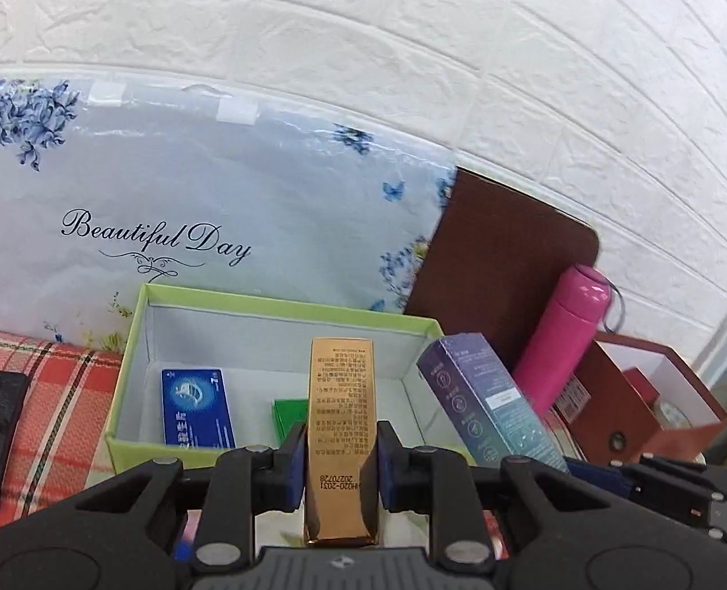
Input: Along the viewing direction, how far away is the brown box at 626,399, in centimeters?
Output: 40.7 centimetres
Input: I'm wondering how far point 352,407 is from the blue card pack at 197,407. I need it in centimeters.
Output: 23.3 centimetres
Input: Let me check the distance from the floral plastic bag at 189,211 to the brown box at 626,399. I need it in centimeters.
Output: 48.8 centimetres
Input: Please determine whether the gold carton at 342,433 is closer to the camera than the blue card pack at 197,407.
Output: yes
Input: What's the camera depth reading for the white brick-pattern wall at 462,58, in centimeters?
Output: 31.3 centimetres
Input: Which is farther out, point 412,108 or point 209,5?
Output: point 412,108
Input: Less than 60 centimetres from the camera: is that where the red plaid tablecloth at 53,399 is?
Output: yes
